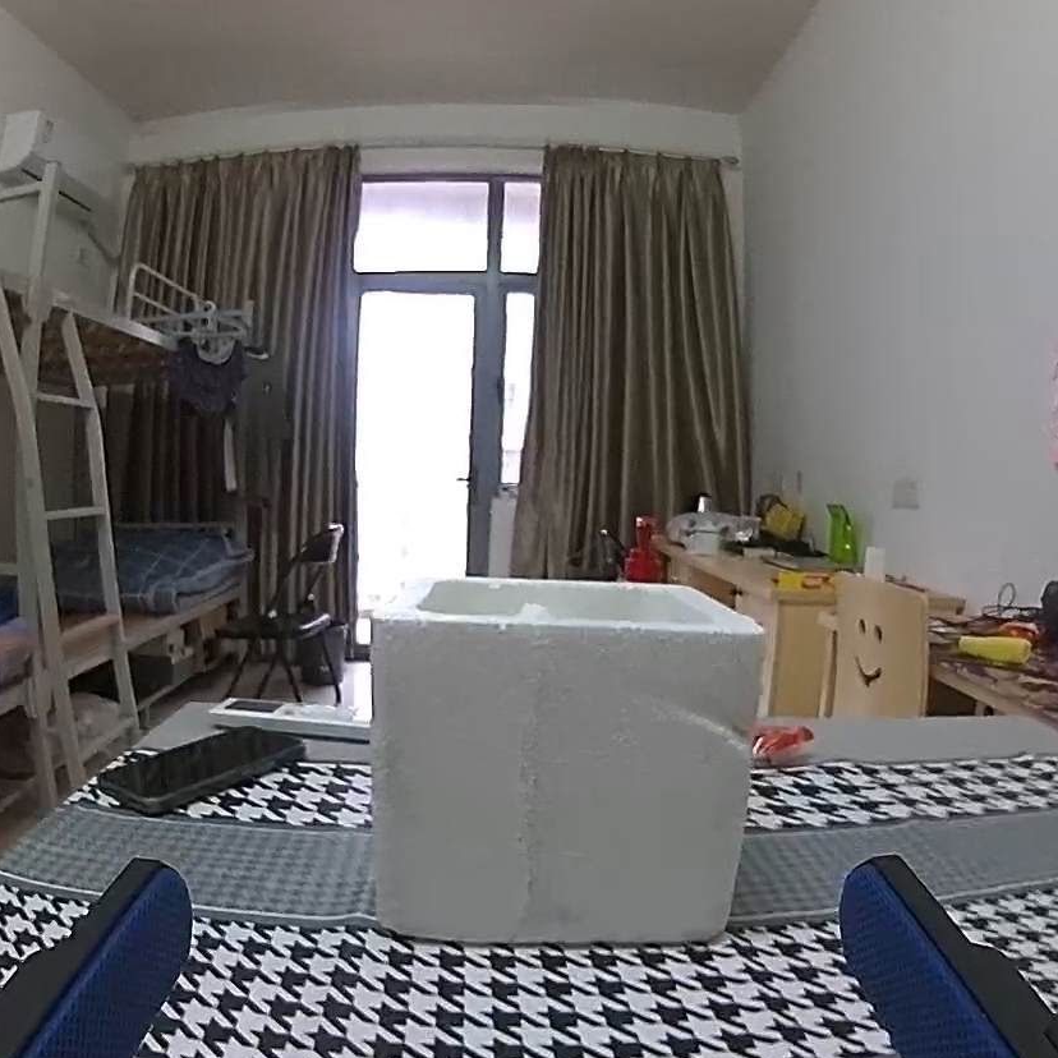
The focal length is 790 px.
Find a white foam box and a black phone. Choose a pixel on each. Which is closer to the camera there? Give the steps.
White foam box: pixel (560, 734), depth: about 34.5 cm
Black phone: pixel (162, 780), depth: about 52.0 cm
Depths: 34.5 < 52.0
Answer: white foam box
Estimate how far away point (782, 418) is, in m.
3.318
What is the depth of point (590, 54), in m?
3.060
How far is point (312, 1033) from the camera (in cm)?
29.2
